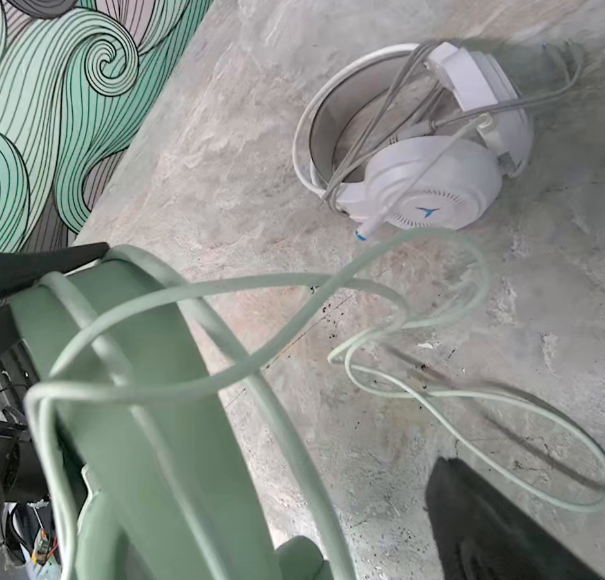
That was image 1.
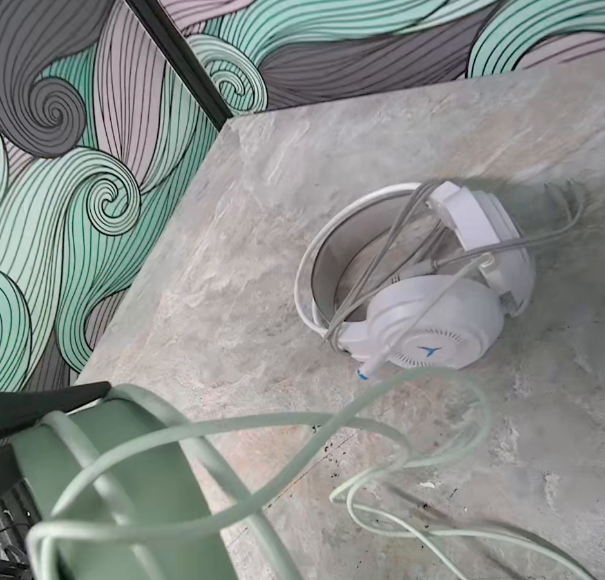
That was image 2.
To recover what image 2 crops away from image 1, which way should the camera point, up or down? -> Down
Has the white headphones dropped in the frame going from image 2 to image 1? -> No
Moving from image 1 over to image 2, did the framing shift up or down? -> Up
